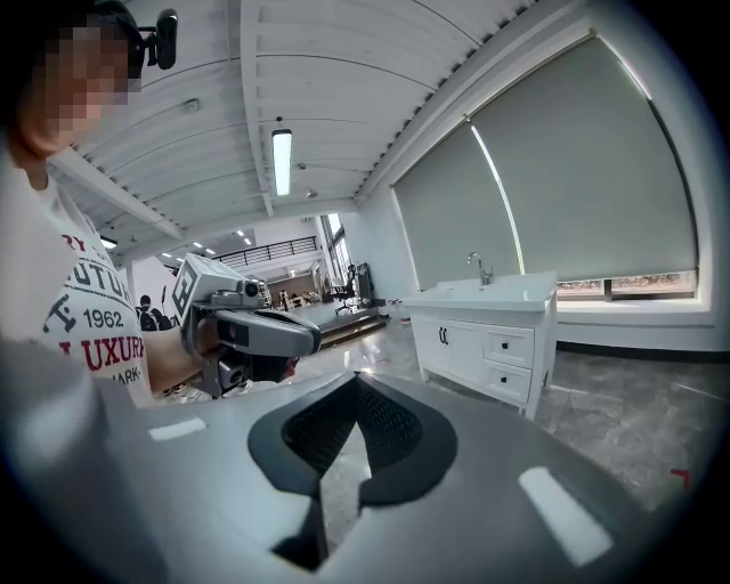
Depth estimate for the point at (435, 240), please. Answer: I'd estimate 2.55 metres.
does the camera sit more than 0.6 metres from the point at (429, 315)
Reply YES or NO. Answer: YES
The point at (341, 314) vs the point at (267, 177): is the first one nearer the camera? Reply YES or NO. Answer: NO
